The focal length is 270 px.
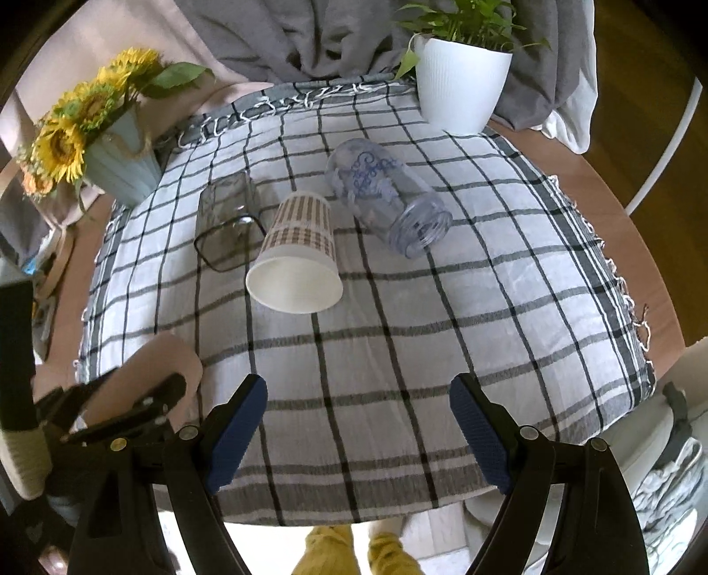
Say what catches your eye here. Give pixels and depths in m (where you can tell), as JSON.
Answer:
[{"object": "clear blue-printed jar", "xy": [385, 195]}, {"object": "clear glass", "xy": [228, 212]}, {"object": "checked cloth", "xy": [398, 336], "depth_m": 0.215}, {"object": "sunflower vase", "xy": [122, 166]}, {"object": "potted plant", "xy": [460, 84], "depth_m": 0.250}, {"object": "patterned paper cup", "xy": [299, 248], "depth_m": 0.180}]

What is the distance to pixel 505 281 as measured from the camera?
0.747 ft

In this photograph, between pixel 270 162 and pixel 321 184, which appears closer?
pixel 321 184

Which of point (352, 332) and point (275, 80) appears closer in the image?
point (352, 332)

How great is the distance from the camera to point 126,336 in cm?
23.4

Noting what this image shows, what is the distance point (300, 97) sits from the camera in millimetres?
378

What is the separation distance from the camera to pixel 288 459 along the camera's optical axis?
181 millimetres

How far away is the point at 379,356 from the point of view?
0.210 meters

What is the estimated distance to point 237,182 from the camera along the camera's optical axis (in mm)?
239

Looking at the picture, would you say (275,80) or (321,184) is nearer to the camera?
(321,184)

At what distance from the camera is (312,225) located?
0.200 meters

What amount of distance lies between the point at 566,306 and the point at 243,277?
32.3 centimetres

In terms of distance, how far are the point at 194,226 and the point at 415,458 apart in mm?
347

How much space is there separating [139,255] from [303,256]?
0.940ft

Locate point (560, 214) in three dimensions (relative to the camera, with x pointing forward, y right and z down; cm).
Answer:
(25.8, 25.5, -11.2)

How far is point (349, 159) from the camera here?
0.717ft

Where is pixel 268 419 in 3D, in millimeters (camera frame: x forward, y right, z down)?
(195, -70, 92)

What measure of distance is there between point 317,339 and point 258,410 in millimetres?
117
